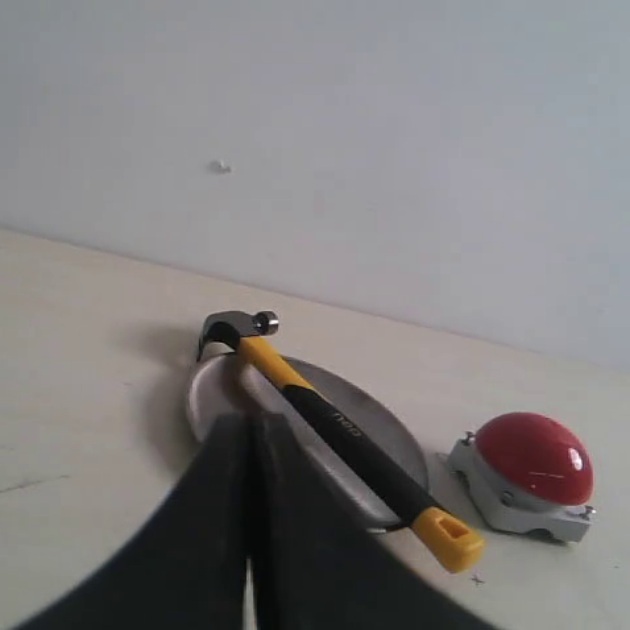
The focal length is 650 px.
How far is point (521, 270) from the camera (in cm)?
79.6
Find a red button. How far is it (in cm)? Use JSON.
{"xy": [527, 447], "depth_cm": 49.9}
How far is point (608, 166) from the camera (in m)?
0.74
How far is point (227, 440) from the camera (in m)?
0.10
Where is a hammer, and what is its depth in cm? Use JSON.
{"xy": [454, 543], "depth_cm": 39.1}
